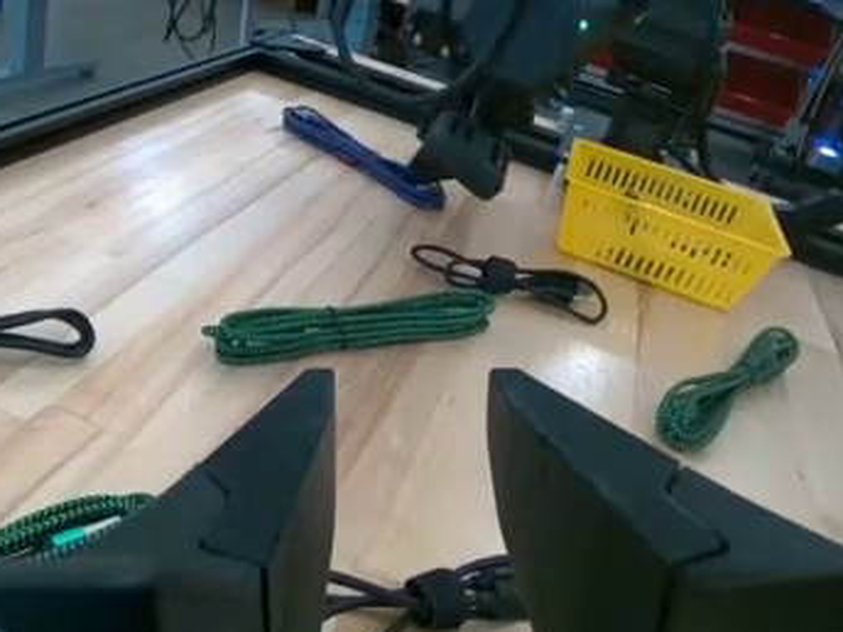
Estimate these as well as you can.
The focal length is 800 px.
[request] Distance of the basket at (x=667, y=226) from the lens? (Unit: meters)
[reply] It's roughly 0.532 m from the lens.
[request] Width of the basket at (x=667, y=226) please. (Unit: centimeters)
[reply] I'd put it at 14.0 cm.
